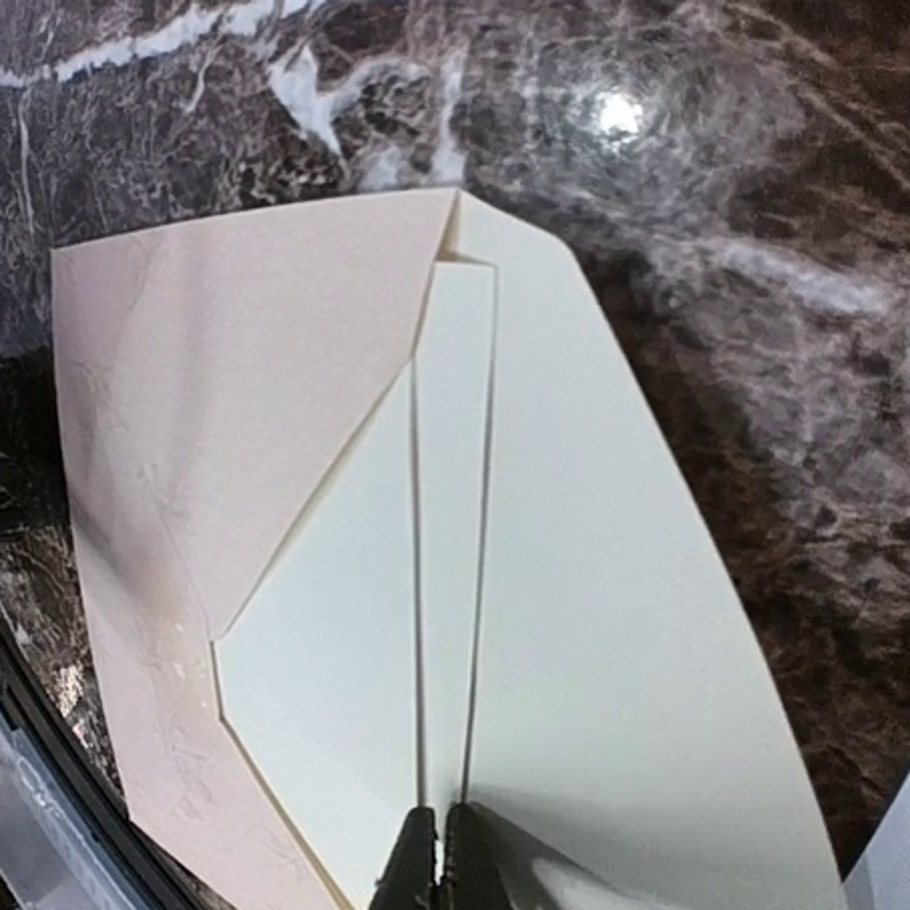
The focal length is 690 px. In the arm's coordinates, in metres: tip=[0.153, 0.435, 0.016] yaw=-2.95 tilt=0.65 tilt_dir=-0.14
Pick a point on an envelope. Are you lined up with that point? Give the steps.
Envelope: at (400, 567)
Where the gripper would land if lowered vertically: (445, 827)
Error right in the picture: about -0.007 m
Error up in the picture: about 0.041 m
Picture right, in the arm's axes = (cos(yaw), sin(yaw)) = (cos(-2.95), sin(-2.95)) = (-0.982, -0.190)
Picture up, in the arm's axes = (-sin(yaw), cos(yaw)) = (0.190, -0.982)
Move = error right * picture right + error up * picture up = -0.007 * (-0.982, -0.190) + 0.041 * (0.190, -0.982) = (0.015, -0.039) m
New position = tip + move = (0.153, 0.435) + (0.015, -0.039) = (0.168, 0.396) m
Length of the move = sqrt(0.015^2 + (-0.039)^2) = 0.042 m
Lined up (within 0.02 m)? 0.042 >= 0.02, so no
